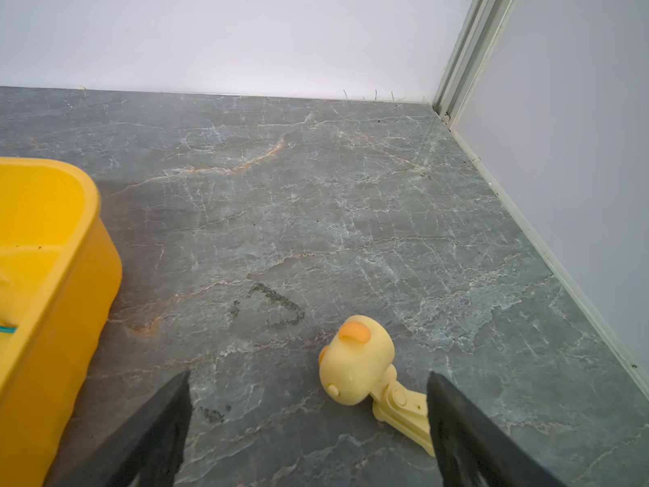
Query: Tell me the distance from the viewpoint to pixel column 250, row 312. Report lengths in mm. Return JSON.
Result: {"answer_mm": 181}
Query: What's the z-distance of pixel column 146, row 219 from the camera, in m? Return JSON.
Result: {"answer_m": 0.213}
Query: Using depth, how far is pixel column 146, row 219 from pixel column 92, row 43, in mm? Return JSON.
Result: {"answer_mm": 284}
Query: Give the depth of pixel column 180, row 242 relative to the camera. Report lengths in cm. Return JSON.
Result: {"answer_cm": 20.5}
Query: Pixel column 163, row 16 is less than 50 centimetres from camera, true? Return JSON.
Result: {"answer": true}
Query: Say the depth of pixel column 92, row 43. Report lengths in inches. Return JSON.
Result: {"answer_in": 12.5}
